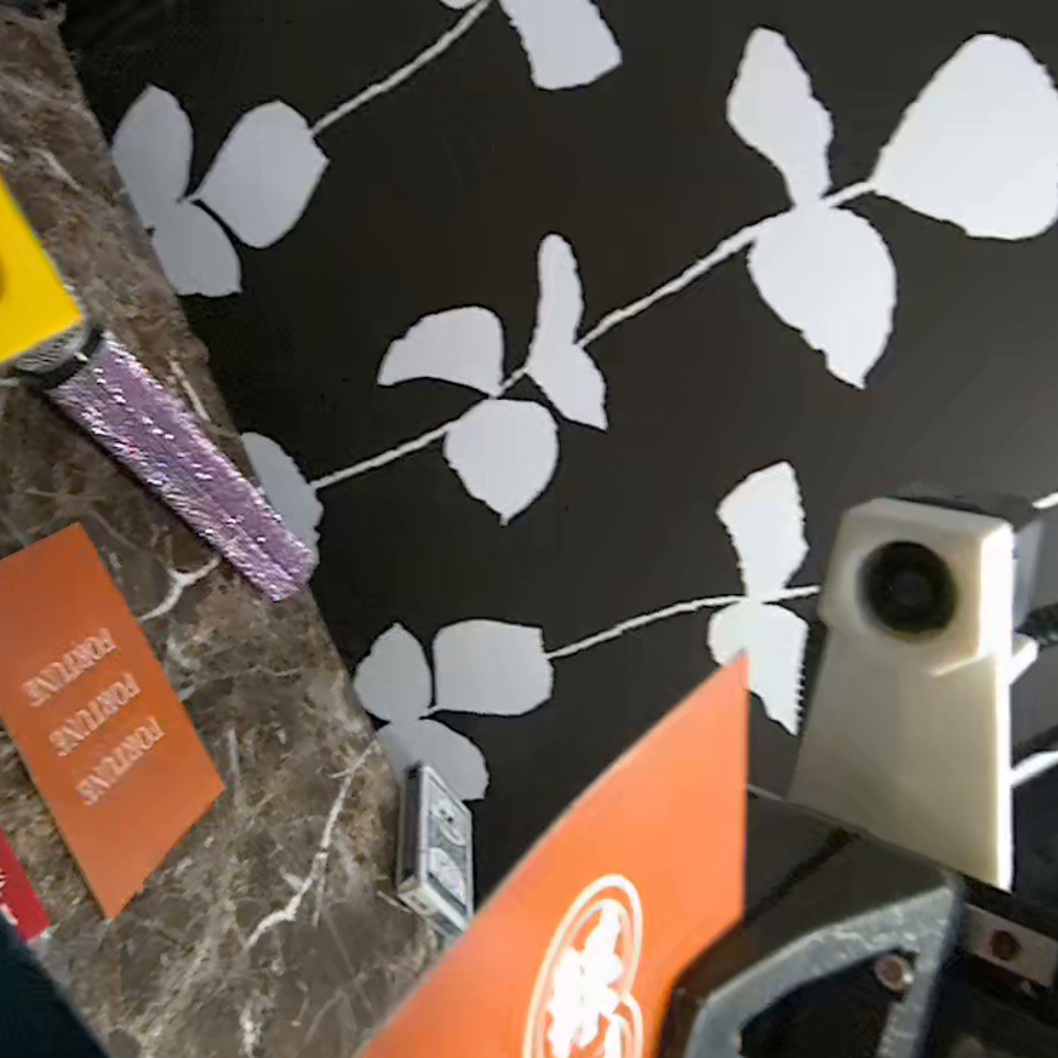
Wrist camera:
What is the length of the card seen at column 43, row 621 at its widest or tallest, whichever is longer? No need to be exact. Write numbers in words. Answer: Fourteen centimetres
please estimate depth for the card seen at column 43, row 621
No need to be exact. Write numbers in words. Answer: Forty-two centimetres
